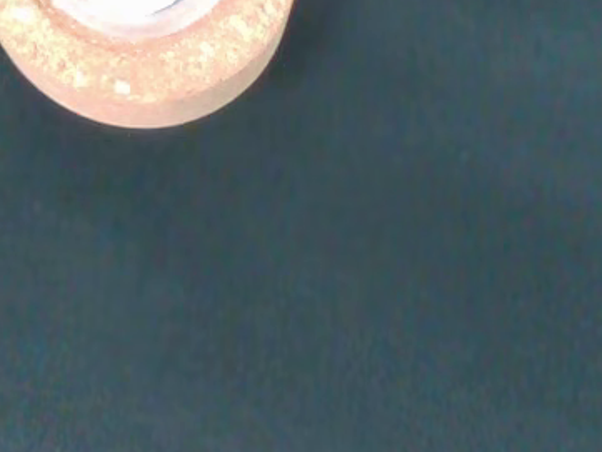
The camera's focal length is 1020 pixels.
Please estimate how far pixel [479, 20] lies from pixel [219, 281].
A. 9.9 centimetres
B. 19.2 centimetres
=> A
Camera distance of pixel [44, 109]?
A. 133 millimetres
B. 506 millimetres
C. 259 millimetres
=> C
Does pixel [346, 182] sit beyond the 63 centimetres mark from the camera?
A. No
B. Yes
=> A
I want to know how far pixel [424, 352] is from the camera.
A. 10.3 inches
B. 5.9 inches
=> A
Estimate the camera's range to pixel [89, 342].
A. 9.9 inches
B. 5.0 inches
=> A
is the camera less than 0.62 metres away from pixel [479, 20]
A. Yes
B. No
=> A
